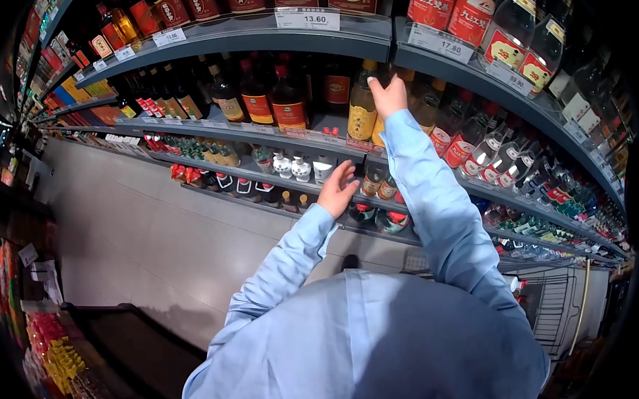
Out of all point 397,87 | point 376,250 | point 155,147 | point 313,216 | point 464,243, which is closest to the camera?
point 464,243

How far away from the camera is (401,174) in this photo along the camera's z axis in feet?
1.174

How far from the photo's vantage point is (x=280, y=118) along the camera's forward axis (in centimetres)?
52.1

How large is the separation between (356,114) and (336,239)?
91.7 cm

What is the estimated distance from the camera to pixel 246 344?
0.638ft

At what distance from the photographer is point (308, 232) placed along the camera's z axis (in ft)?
1.289

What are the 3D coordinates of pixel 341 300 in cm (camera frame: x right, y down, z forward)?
(3.0, 12.9, 26.1)

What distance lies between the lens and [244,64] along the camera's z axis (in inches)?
16.37

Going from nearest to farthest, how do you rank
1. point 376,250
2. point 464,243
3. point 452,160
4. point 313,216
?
point 464,243 → point 313,216 → point 452,160 → point 376,250

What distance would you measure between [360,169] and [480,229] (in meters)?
0.630

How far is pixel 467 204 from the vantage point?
29.4cm

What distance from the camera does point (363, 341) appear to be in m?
0.210

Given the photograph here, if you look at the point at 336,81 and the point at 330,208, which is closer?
the point at 330,208

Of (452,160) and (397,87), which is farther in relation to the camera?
(452,160)

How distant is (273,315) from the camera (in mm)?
228

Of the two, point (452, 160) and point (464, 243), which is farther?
point (452, 160)

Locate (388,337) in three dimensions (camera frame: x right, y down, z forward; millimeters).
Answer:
(78, 153, 200)

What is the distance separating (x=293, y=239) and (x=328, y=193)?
107 mm

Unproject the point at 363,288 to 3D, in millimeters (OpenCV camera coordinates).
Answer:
(60, 120, 278)

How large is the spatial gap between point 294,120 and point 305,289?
0.414 metres

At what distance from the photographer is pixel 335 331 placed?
22.0cm

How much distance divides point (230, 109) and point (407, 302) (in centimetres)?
60.6

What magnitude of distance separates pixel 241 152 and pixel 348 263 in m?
0.856
